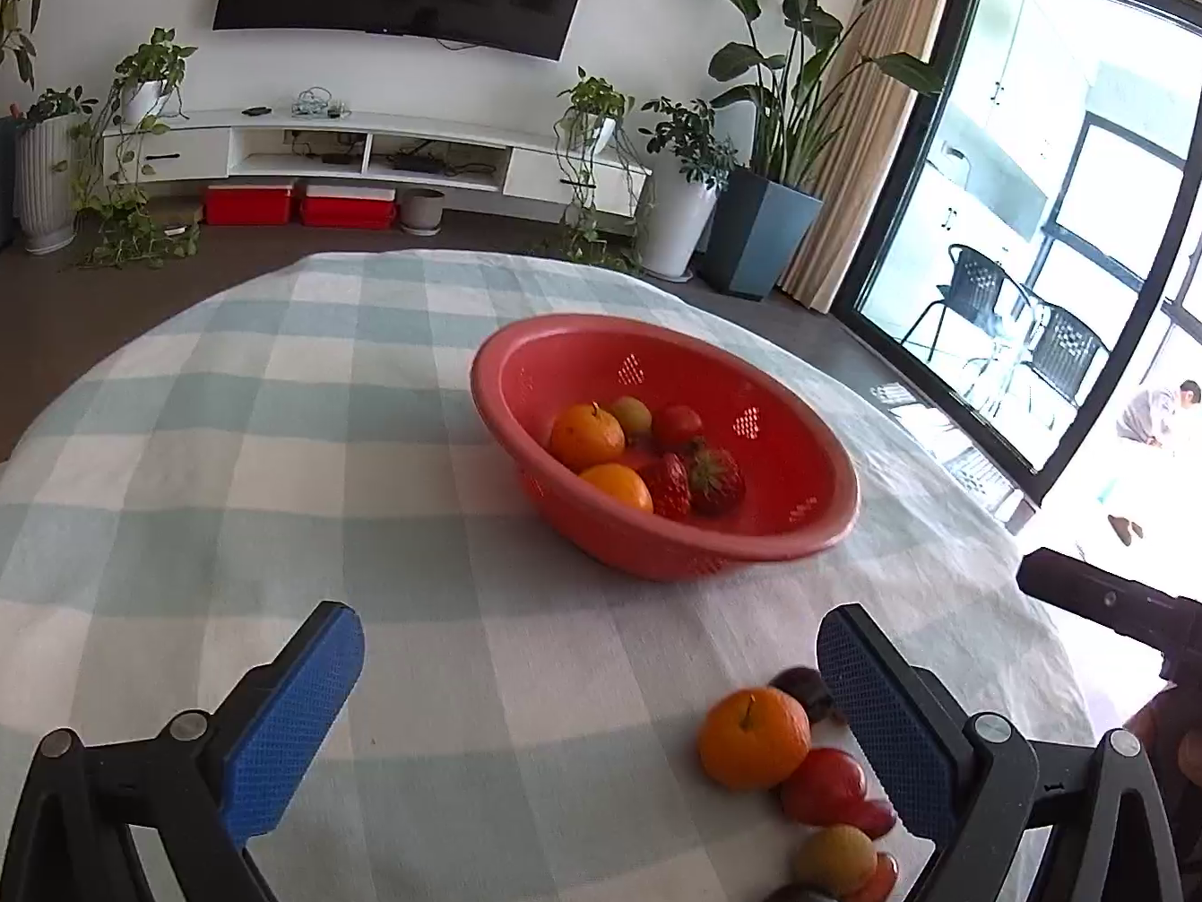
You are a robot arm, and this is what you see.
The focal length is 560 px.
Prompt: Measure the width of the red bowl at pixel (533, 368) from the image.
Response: 176 millimeters.

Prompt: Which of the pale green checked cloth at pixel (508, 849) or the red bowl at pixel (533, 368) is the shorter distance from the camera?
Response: The pale green checked cloth.

